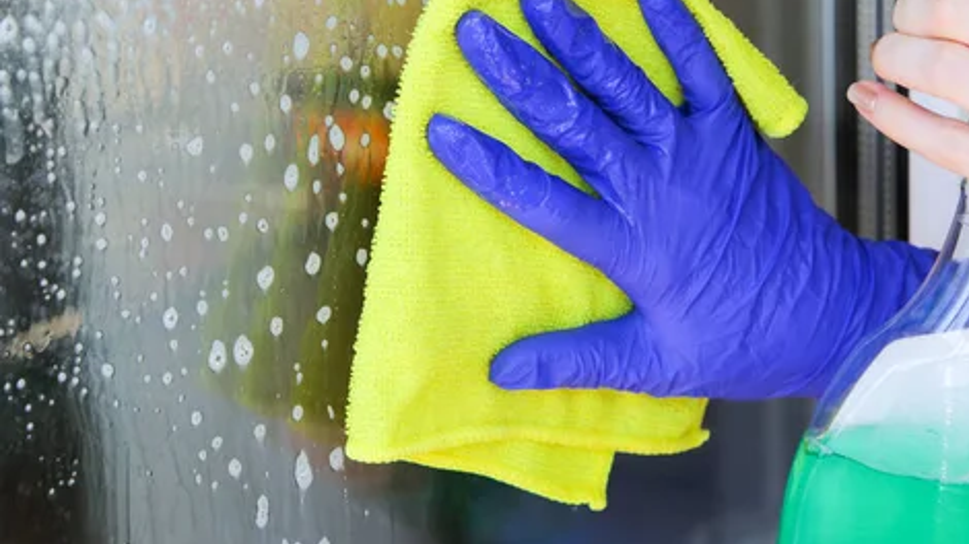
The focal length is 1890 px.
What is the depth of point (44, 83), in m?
0.602
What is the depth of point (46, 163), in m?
0.603
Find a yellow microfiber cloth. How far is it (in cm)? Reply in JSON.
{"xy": [504, 264], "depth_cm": 69.8}
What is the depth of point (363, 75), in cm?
70.2
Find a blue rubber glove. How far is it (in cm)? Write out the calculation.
Position in the image: (669, 217)
Endpoints: (466, 15), (829, 374)
Span in pixels = √((829 − 466)² + (374 − 15)²) = 511 px
True span ≈ 19.7 cm
Distance from the camera = focal length × true span ÷ span in pixels = 1890 × 19.7 ÷ 511 = 72.9 cm
